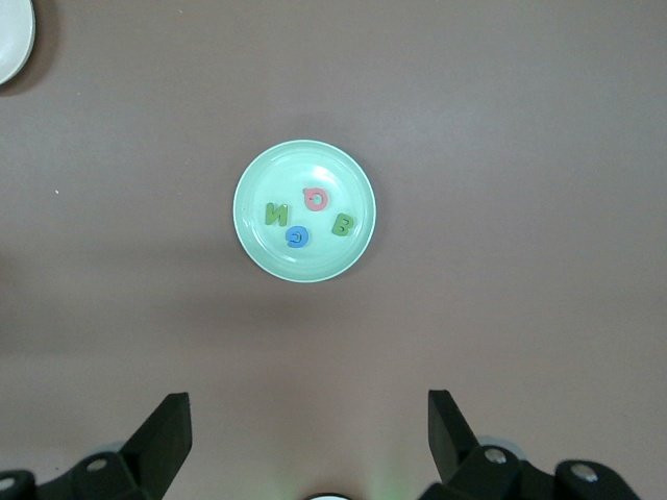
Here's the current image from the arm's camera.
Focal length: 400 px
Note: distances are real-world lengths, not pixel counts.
**Quick check: how far is pixel <145, 482> from pixel <632, 340>?**
70.9 cm.

**Estimate depth: pixel <445, 216>.**
58.0 cm.

**whats closer to the camera pixel <410, 43> or pixel <145, 482>**
Pixel <145, 482>.

**At what distance from the camera does pixel <589, 160> appear?**
56.2 cm.

**How far is pixel <621, 78> away from pixel <410, 43>?**
29.1 cm.

**What depth would a depth sensor at the camera report for pixel <309, 182>?**
57.3 cm.

**How much distance separates the camera from pixel <621, 78>?**
54.2 cm.

